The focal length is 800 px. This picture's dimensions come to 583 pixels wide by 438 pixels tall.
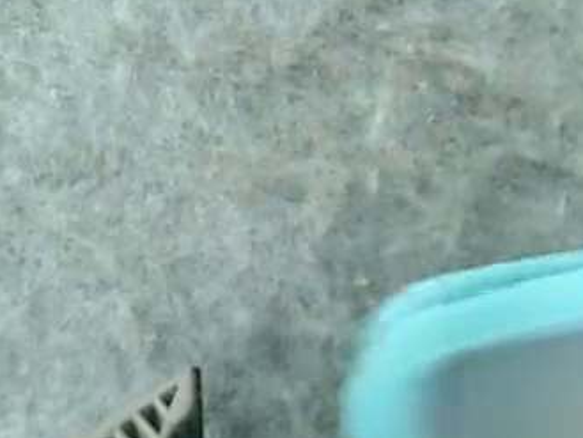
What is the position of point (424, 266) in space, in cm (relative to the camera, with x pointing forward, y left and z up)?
(15.3, -2.6, -0.9)

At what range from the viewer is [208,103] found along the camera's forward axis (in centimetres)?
16.6

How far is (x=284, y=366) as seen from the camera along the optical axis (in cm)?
14.6

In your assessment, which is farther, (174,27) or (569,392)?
(174,27)

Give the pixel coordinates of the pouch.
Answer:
(388, 401)

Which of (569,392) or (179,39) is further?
(179,39)

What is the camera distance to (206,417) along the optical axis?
0.14 meters

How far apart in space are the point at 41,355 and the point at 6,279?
0.056 ft

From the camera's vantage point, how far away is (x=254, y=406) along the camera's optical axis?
0.472 feet

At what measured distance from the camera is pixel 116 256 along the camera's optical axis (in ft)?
0.51

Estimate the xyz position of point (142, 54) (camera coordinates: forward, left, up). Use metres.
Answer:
(0.171, 0.031, 0.034)

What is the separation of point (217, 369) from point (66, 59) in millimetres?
73

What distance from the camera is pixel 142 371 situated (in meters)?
0.15

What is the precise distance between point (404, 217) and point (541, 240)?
27 millimetres

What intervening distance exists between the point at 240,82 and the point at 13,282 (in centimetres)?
6.1

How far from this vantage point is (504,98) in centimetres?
16.6

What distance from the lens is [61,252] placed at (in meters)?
0.15
